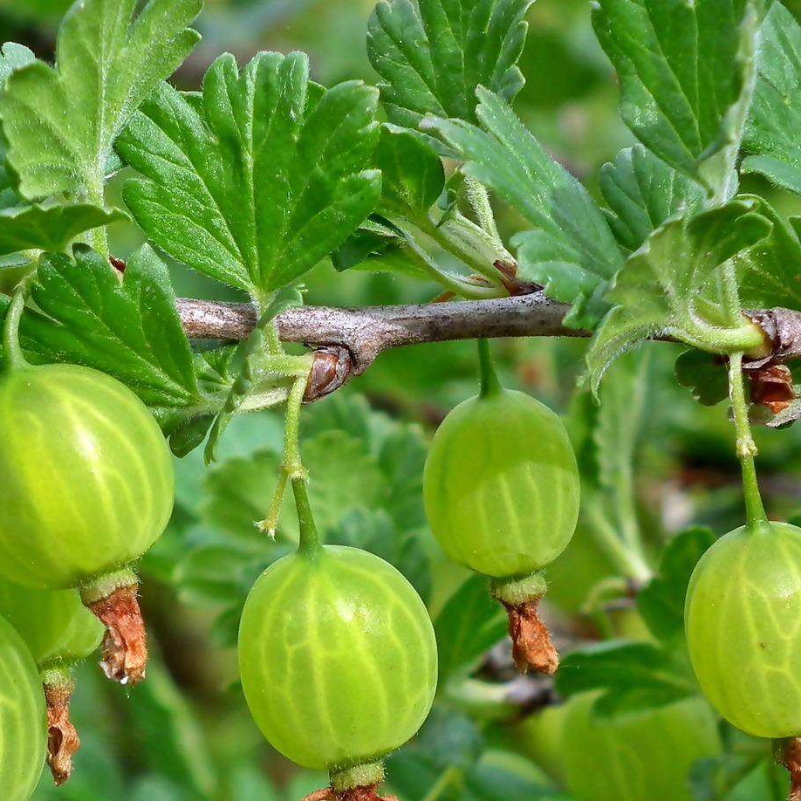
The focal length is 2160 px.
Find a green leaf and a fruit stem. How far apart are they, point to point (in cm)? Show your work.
Green leaf: pixel (255, 171), depth ≈ 18.0 cm
Fruit stem: pixel (744, 441), depth ≈ 17.4 cm
Difference across the image ≈ 4.5 cm
Depth difference = 18.0 - 17.4 = 0.6 cm
Straight-line distance = √(difference across the image² + depth difference²) = √(4.5² + 0.6²) = 4.5 cm
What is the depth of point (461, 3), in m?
0.19
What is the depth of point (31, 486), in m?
0.17
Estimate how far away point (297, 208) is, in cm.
17.8
